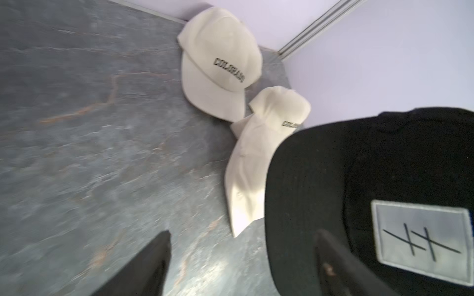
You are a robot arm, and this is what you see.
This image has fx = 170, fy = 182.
TCP vertical move in camera frame for the cap at (221, 67) ... up
sideways alignment to the cap at (221, 67) ... 4 cm left
distance from camera to the cap at (221, 67) ... 36 cm
